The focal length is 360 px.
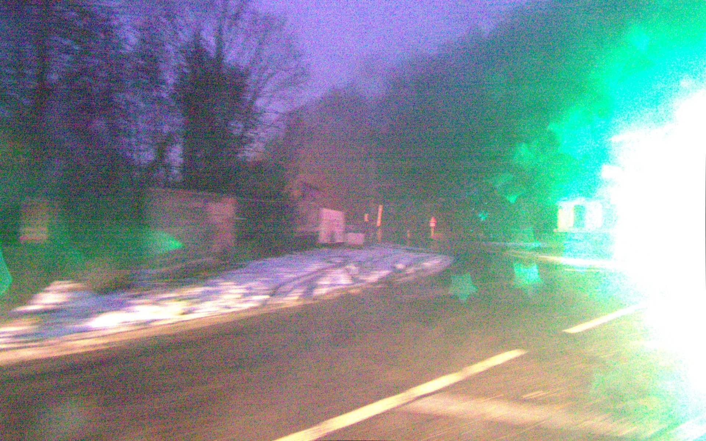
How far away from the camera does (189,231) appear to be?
25.9 feet

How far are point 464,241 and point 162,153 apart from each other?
40386 mm

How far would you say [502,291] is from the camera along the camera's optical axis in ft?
26.5

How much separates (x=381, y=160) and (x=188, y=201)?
1704cm

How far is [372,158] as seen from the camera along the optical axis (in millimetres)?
23246

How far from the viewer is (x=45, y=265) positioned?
727cm

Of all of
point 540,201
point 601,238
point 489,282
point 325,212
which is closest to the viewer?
point 489,282

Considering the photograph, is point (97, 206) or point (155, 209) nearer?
point (155, 209)

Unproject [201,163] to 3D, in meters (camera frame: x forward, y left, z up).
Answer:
(21.90, 9.31, 3.48)

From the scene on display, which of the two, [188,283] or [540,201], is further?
[540,201]

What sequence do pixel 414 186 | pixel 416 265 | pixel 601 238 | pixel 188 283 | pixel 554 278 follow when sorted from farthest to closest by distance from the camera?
pixel 414 186, pixel 601 238, pixel 416 265, pixel 554 278, pixel 188 283

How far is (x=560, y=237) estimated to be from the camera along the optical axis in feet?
101

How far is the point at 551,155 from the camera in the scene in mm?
45663

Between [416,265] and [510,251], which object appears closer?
[416,265]

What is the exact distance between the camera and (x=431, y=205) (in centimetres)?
5264

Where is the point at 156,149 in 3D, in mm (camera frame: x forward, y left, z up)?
(13781, 7582, 2684)

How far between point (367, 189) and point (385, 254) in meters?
8.83

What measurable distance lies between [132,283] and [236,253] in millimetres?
3979

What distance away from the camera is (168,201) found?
7154 mm

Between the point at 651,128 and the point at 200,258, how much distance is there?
22.9 meters

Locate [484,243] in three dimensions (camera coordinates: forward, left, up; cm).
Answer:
(2976, -1058, -165)

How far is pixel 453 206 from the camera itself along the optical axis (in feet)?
169

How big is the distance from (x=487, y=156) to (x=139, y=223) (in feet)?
155
